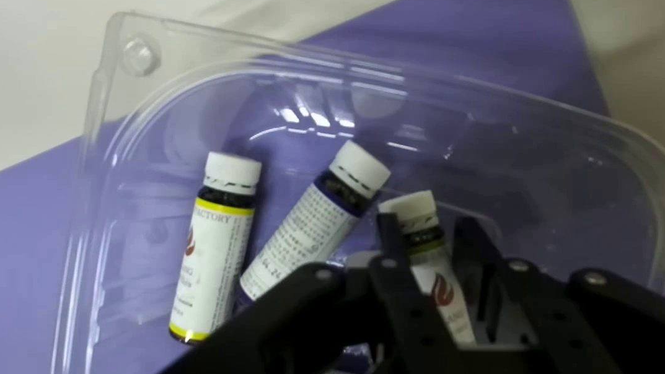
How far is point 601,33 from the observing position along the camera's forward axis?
0.177m

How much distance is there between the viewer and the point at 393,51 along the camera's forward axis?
189 millimetres

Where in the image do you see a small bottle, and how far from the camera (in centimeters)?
(444, 293), 16.9 centimeters

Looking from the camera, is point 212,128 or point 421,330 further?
point 212,128

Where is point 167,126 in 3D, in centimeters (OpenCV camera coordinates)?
(-7.3, -2.7, 20.4)

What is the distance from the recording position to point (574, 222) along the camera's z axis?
18.2cm

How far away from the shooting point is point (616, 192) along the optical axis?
17.9cm

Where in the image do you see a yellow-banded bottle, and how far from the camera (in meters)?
(214, 249), 0.185 meters

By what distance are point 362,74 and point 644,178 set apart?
0.393 feet

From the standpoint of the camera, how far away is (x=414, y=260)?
0.561 ft

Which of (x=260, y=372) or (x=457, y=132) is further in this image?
(x=457, y=132)

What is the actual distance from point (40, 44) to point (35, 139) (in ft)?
0.142

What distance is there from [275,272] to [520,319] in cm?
10.4

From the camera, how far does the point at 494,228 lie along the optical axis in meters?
0.187

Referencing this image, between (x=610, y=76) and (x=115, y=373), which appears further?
(x=115, y=373)

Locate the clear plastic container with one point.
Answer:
(177, 46)

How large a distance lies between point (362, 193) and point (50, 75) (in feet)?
0.509

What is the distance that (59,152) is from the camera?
215 millimetres

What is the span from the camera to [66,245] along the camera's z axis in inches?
8.55

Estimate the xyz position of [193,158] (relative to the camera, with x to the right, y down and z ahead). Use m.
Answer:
(-0.061, -0.013, 0.201)

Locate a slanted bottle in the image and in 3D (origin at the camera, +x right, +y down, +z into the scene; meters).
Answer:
(308,236), at (-0.009, 0.020, 0.180)
